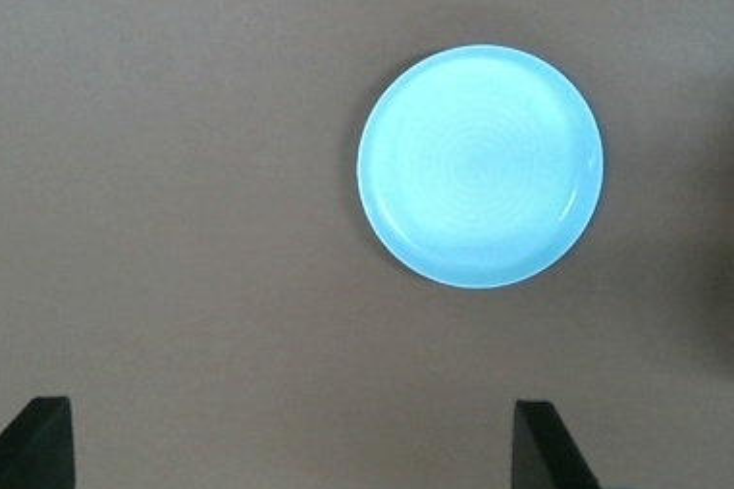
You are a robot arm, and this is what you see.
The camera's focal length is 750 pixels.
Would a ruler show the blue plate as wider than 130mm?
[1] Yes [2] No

1

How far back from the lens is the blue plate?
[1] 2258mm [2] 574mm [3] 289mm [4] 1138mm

2

